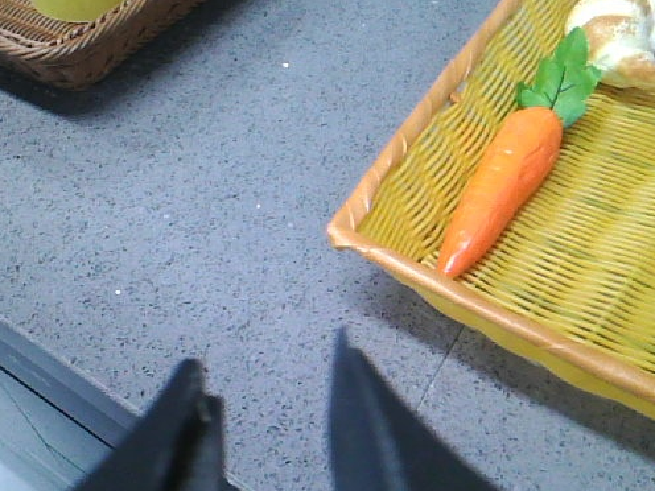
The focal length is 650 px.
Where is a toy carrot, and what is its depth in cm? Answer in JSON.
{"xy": [518, 160], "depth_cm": 38.3}
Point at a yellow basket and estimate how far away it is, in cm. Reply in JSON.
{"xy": [579, 289], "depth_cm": 36.1}
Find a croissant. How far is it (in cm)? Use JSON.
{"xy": [629, 21], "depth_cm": 43.4}
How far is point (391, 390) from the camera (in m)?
0.097
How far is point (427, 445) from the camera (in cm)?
8.1
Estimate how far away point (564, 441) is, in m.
0.314
